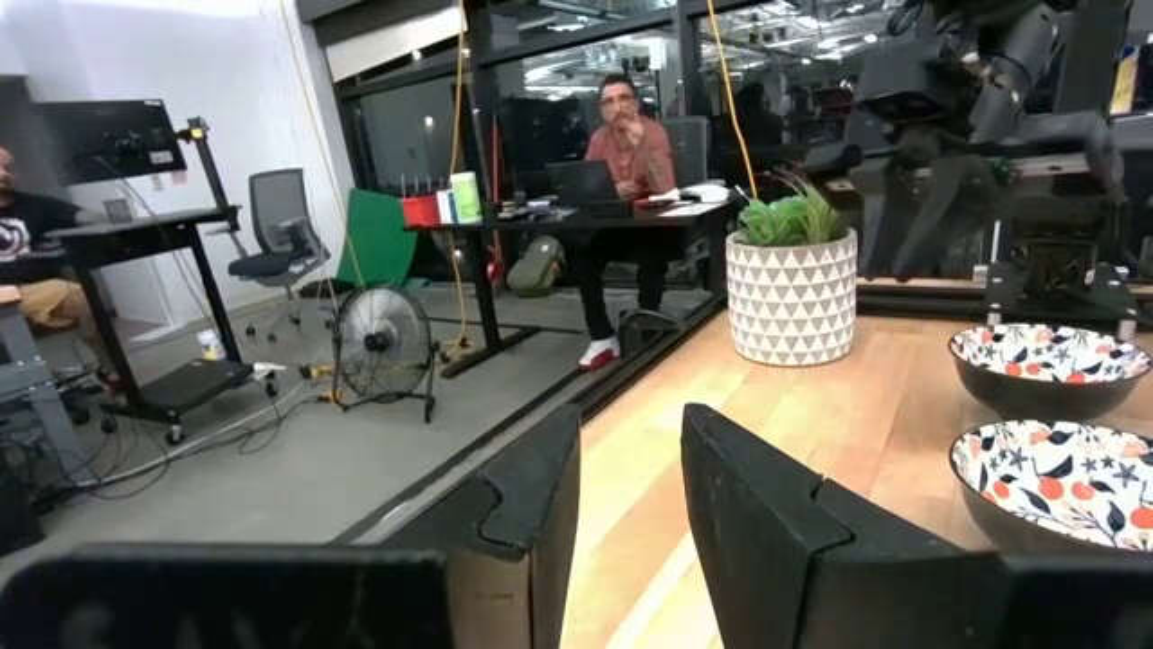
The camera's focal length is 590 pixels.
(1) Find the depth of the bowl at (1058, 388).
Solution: around 39.2 centimeters
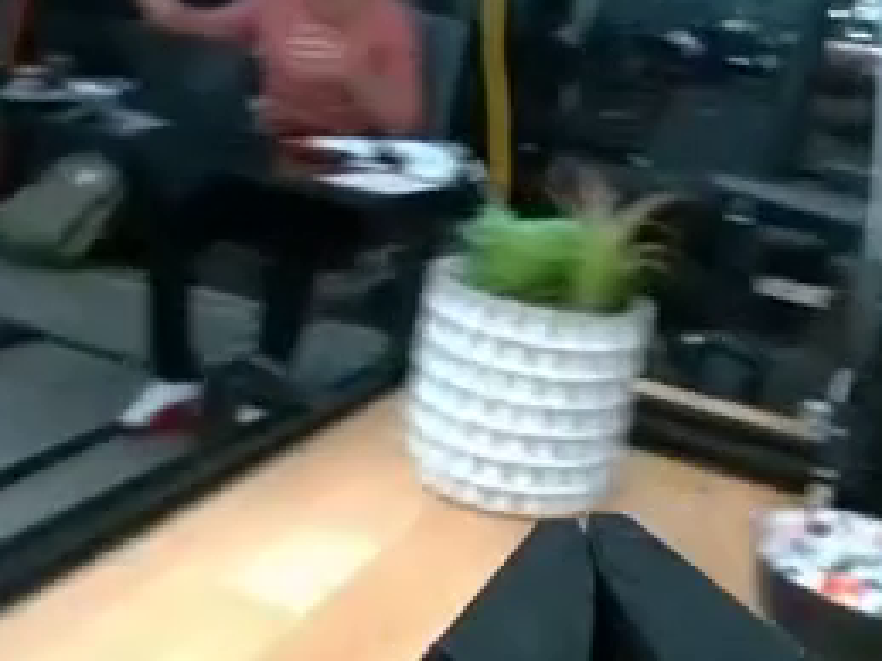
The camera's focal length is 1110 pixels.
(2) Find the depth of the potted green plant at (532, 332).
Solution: around 61.2 centimeters
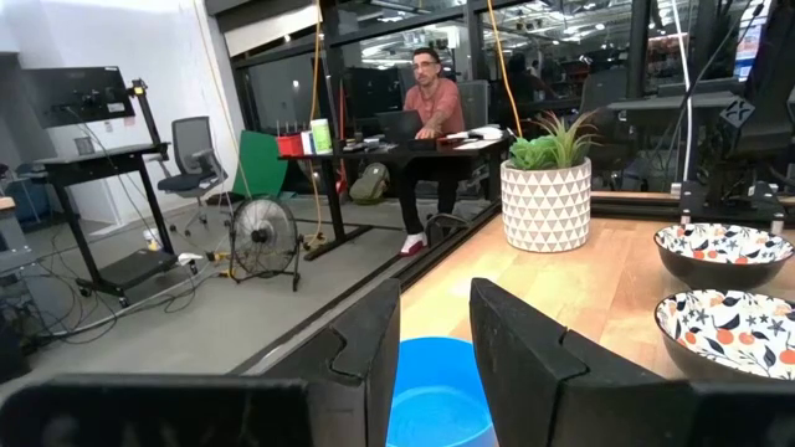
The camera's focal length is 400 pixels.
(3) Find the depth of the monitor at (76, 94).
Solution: around 257.2 centimeters
